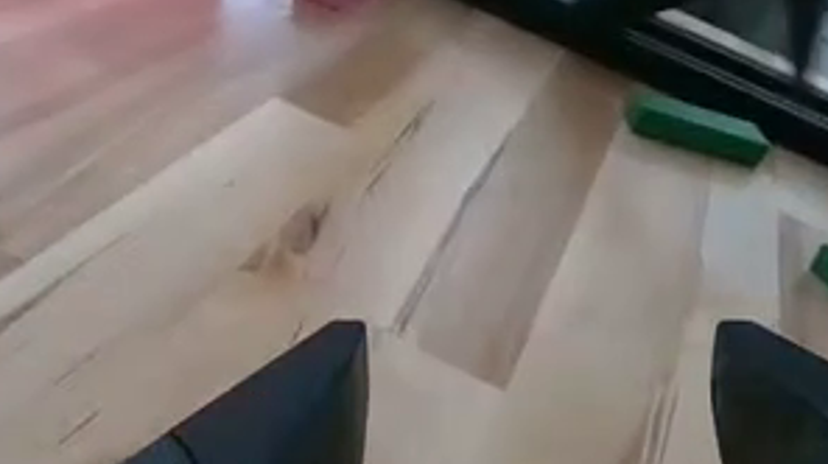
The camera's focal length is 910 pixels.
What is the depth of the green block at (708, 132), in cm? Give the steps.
True size ≈ 7.9 cm
Edges: (626, 108), (768, 150)
Size in the image = √((768 - 626)² + (150 - 108)²) = 148 px
Depth = focal length · true size / size in the image = 910 · 7.9 / 148 = 48.6 cm
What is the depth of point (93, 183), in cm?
28.4
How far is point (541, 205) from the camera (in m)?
0.37
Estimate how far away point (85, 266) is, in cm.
25.3
